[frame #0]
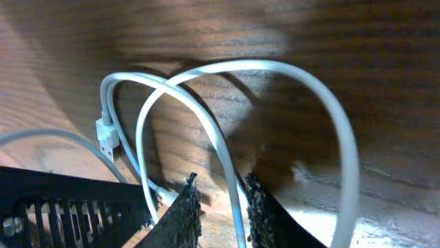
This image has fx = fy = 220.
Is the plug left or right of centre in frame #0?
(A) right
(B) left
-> (B)
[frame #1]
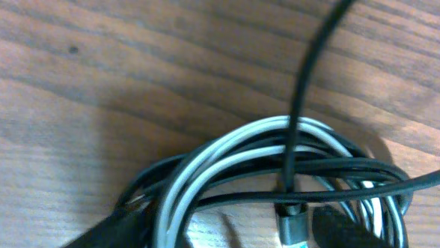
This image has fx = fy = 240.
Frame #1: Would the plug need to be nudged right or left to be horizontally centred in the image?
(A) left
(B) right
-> (A)
